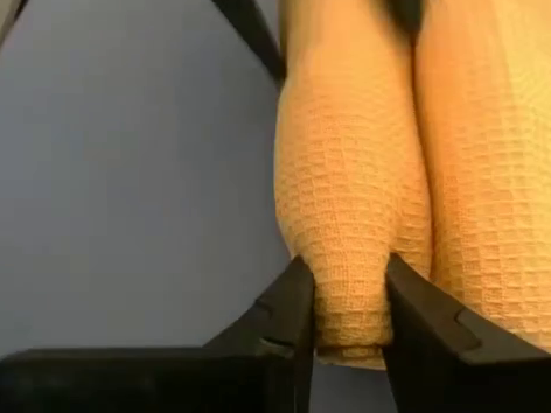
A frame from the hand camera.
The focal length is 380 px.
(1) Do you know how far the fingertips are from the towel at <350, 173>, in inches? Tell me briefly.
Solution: The Euclidean distance from the gripper fingertips to the towel at <350, 173> is 1.1 inches.
